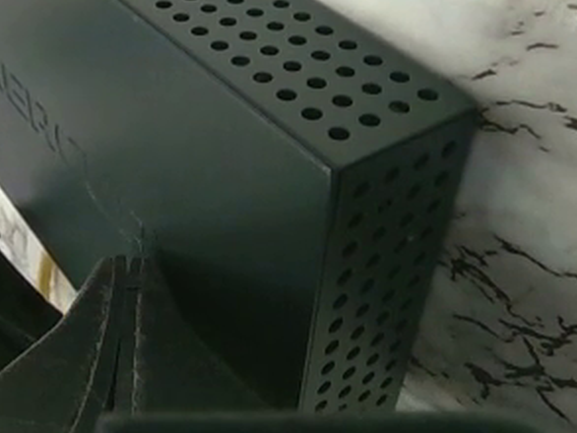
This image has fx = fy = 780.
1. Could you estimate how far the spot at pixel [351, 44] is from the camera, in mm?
around 110 millimetres
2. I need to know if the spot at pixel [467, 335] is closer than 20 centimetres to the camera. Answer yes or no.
yes
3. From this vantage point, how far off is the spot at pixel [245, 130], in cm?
around 10.1 centimetres
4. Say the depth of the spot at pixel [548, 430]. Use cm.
around 11.8 centimetres
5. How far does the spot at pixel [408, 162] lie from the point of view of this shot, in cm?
around 9.8 centimetres
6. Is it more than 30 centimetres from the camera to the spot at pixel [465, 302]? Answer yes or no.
no
